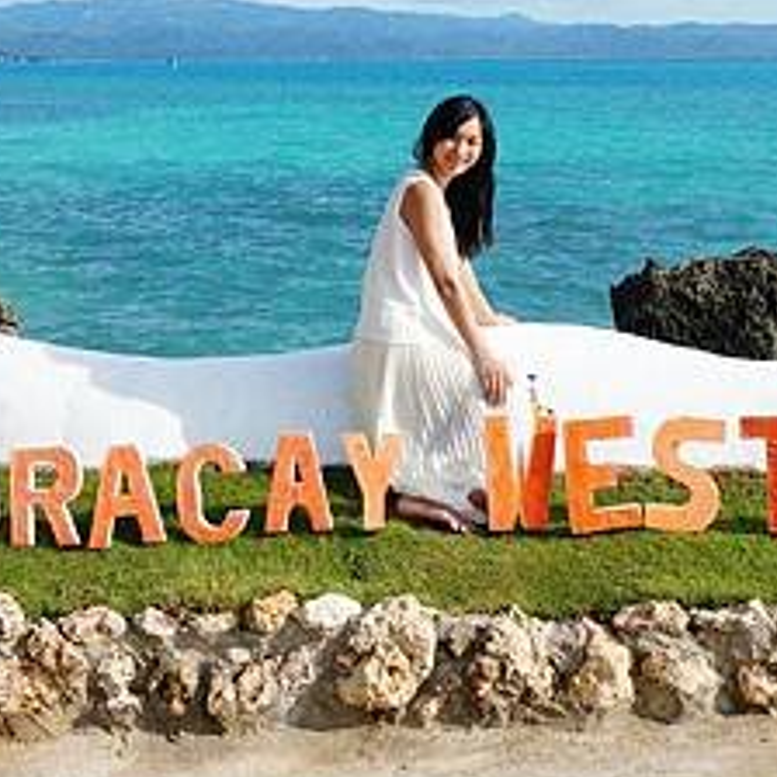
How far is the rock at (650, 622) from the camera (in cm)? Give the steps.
Edges: (611, 618), (689, 620)
Actual size ≈ 37.3 cm
Apparent size = √((689 − 611)² + (620 − 618)²) = 78 px
Focal length ≈ 1450 px
Depth = focal length × actual size / apparent size = 1450 × 37.3 / 78 = 693.4 cm
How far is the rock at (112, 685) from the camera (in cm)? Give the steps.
Edges: (112, 650), (119, 730)
Actual size ≈ 37.3 cm
Apparent size = √((119 − 112)² + (730 − 650)²) = 80 px
Depth = focal length × actual size / apparent size = 1450 × 37.3 / 80 = 676.1 cm
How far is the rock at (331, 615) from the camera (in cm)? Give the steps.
Edges: (300, 608), (361, 613)
Actual size ≈ 29.2 cm
Apparent size = √((361 − 300)² + (613 − 608)²) = 61 px
Depth = focal length × actual size / apparent size = 1450 × 29.2 / 61 = 694.1 cm
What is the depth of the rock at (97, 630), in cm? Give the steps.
Edges: (67, 637), (126, 619)
Actual size ≈ 29.0 cm
Apparent size = √((126 − 67)² + (637 − 619)²) = 62 px
Depth = focal length × actual size / apparent size = 1450 × 29.0 / 62 = 678.2 cm
